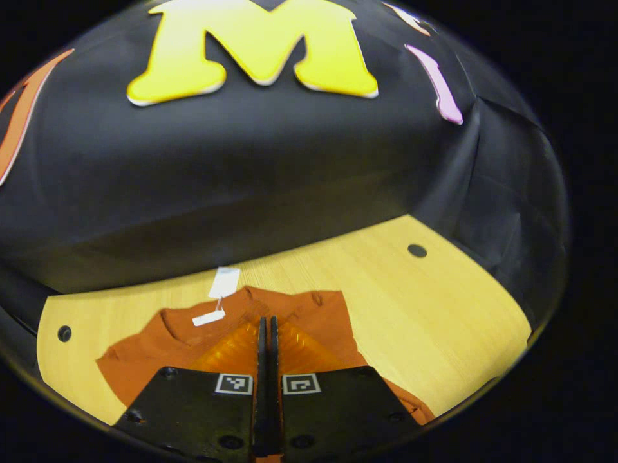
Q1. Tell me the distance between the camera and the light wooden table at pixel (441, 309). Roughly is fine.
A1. 287 millimeters

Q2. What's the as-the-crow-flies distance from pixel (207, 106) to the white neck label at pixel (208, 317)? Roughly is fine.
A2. 336 millimeters

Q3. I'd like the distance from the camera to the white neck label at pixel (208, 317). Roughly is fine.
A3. 276 millimeters

